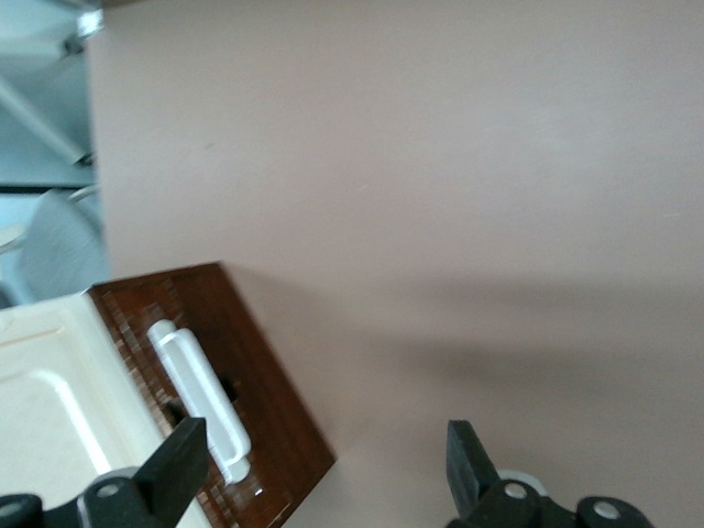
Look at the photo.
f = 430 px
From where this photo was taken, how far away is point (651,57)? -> 39.8 centimeters
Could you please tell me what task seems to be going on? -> Possibly reaching for a handle
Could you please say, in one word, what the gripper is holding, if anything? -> Nothing
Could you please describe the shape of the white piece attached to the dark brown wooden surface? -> It is a long, narrow bar with rounded ends.
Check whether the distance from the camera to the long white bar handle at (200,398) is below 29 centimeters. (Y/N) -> N
